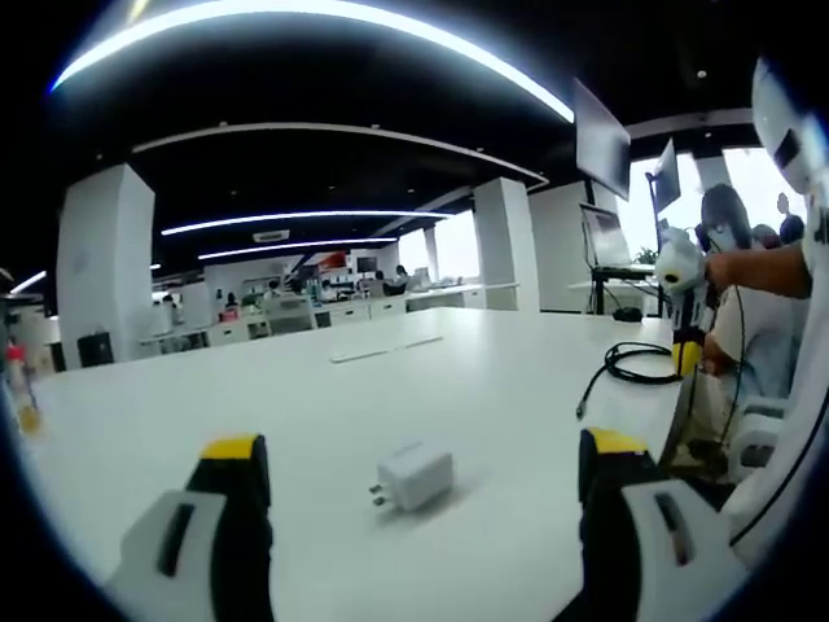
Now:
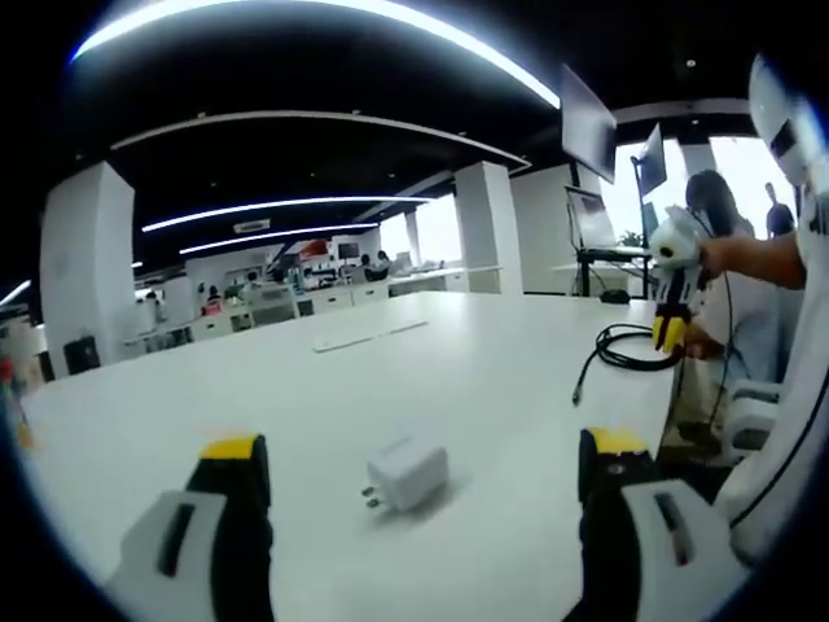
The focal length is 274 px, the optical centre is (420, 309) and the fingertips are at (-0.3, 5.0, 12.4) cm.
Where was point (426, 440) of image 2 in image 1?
[434, 445]
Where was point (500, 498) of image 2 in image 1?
[503, 503]
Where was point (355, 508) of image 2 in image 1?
[361, 506]
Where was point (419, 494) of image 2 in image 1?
[425, 496]
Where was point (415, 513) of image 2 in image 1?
[420, 513]
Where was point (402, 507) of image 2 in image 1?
[407, 507]
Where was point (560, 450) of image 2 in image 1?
[562, 460]
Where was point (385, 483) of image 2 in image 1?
[392, 483]
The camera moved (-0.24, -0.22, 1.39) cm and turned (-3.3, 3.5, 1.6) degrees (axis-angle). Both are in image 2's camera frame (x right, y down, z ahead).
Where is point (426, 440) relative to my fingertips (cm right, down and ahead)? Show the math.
Same point in image 1: (434, 445)
Lens distortion: too large to triangulate
Depth ≈ 17.3 cm
Right of the camera ≈ 0.4 cm
Down from the camera ≈ 9.0 cm
From the fingertips = (right, down, depth) − fingertips = (0.4, 9.0, 17.3) − (-0.3, 5.0, 12.4) = (0.7, 4.0, 4.9) cm
Between the fingers? no
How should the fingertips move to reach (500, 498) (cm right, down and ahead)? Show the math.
Same point in image 1: (503, 503)
Lens distortion: too large to triangulate
Depth ≈ 14.8 cm
Right of the camera ≈ 5.5 cm
Down from the camera ≈ 12.9 cm
From the fingertips = (right, down, depth) − fingertips = (5.5, 12.9, 14.8) − (-0.3, 5.0, 12.4) = (5.8, 7.9, 2.4) cm
Between the fingers? no
